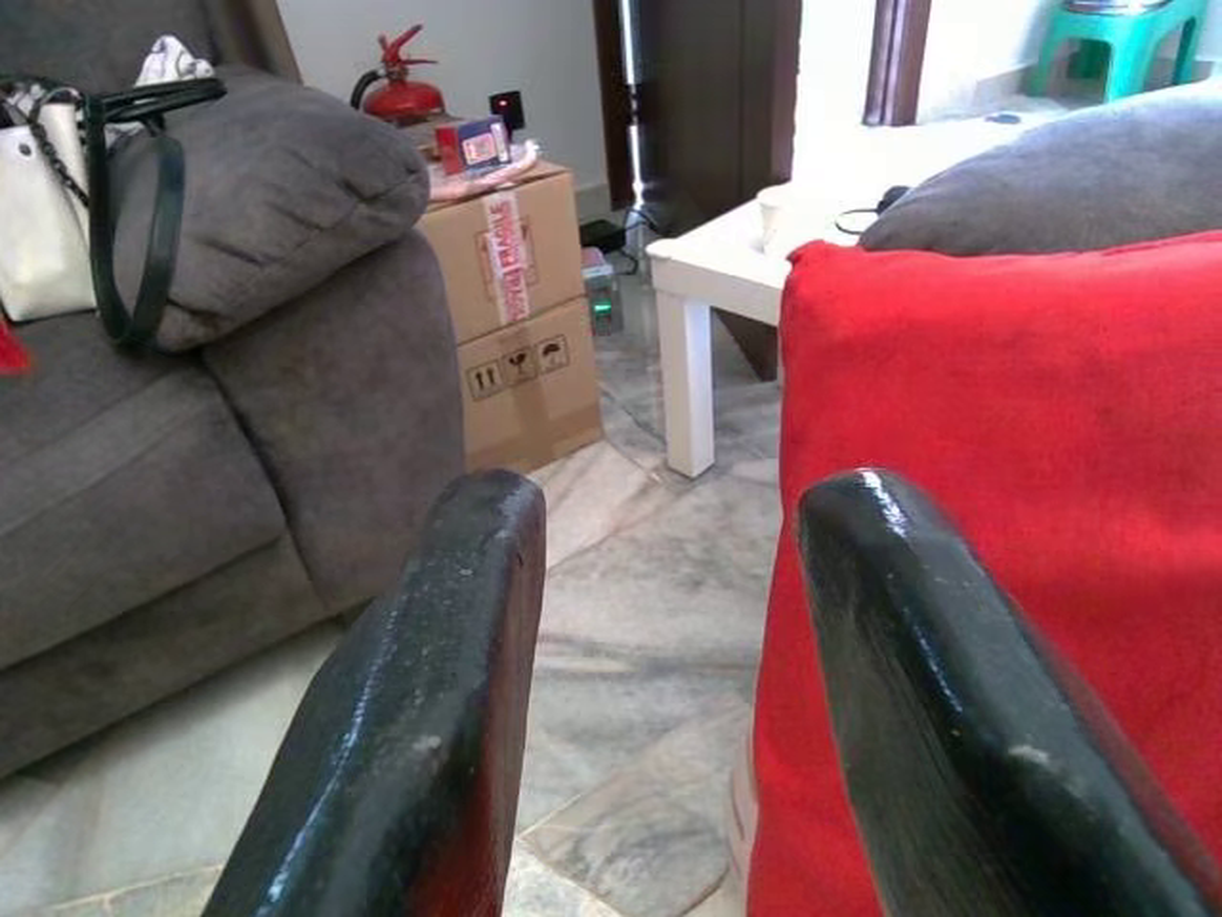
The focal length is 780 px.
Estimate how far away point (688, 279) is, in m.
0.868
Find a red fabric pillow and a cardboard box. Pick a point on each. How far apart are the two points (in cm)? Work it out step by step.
Red fabric pillow: at (1041, 390), depth ≈ 28.0 cm
Cardboard box: at (531, 411), depth ≈ 102.2 cm
Difference across the image ≈ 26.7 cm
Depth difference = 102.2 − 28.0 = 74.2 cm
Total distance = √(difference across the image² + depth difference²) = √(26.7² + 74.2²) = 78.9 cm
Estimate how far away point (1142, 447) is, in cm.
25.8
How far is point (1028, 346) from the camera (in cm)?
28.5
